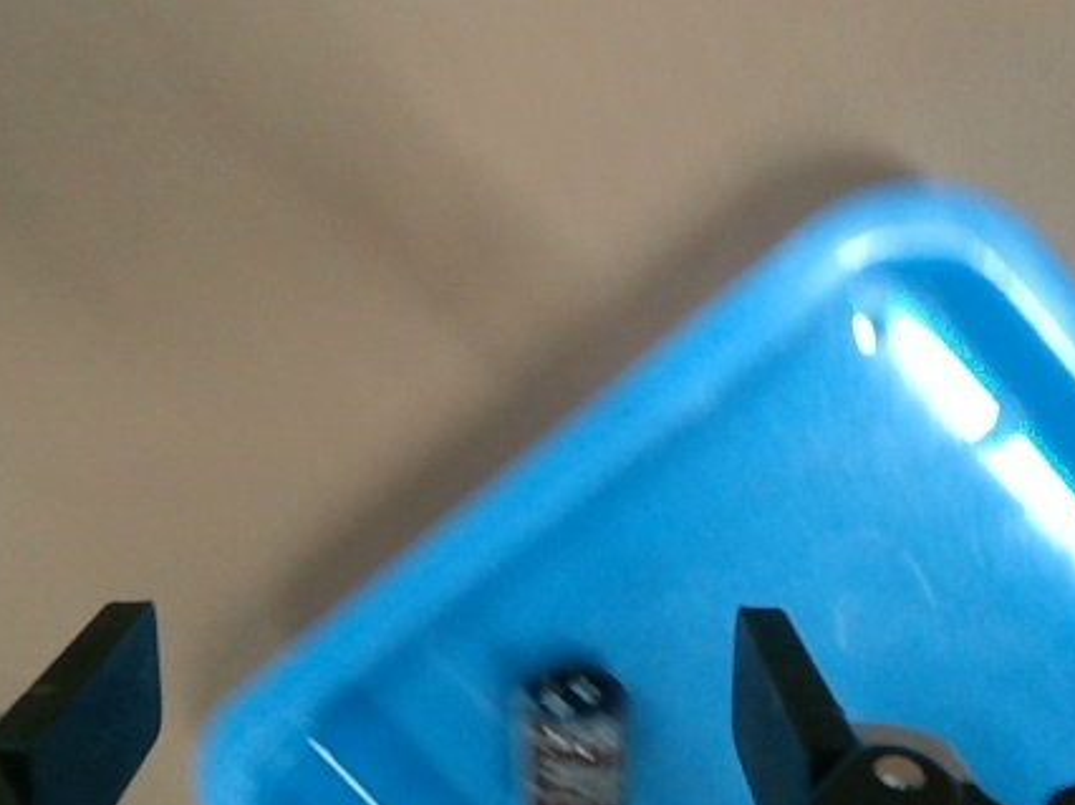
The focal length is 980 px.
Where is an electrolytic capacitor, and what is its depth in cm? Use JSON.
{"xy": [576, 745], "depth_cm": 24.7}
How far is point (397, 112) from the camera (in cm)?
25.5
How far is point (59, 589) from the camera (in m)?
0.288
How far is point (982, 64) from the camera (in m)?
0.240
